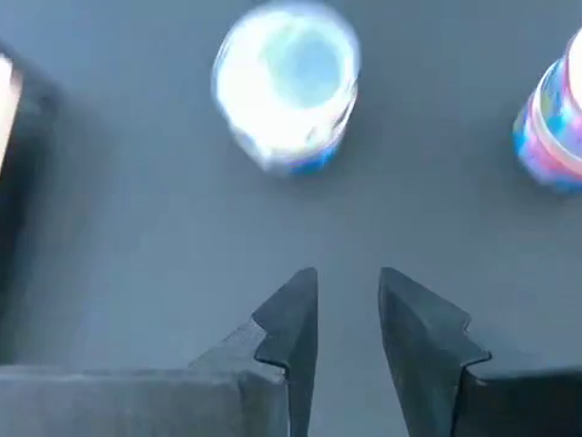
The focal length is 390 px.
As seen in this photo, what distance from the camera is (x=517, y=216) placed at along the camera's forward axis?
27.5 centimetres

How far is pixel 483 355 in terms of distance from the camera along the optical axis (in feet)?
0.195

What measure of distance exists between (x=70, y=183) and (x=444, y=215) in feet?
0.947

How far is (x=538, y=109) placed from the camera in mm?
241

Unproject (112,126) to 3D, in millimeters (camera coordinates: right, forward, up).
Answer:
(-146, 327, 75)

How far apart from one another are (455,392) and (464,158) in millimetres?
263

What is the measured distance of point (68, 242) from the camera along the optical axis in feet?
0.998

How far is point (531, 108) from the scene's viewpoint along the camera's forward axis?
0.823 feet

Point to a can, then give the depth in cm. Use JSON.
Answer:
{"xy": [286, 102], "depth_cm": 23.4}

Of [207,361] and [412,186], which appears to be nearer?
[207,361]

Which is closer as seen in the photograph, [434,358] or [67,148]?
[434,358]

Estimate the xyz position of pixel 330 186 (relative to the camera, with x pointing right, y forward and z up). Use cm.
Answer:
(3.0, 29.5, 2.4)

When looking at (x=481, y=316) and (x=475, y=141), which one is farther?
(x=475, y=141)

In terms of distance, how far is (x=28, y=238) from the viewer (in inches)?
12.14

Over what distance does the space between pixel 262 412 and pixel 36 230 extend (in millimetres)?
327

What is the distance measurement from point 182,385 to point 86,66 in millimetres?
381

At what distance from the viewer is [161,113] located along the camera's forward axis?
0.325 m

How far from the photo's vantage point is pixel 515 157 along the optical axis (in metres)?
0.286
